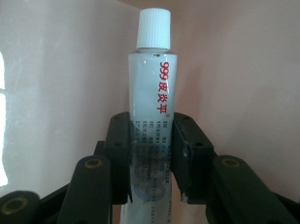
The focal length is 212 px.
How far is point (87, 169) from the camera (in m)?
0.069
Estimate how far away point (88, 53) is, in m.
0.153
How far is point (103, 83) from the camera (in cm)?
15.8
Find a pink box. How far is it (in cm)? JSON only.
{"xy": [46, 96], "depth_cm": 14.6}
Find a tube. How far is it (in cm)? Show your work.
Position in the image: (151, 92)
Opposite edges: (130, 120), (172, 121)
Apparent size = √((172 − 130)² + (121 − 120)²) = 42 px
True size ≈ 1.9 cm
Depth = focal length × true size / apparent size = 212 × 1.9 / 42 = 9.6 cm
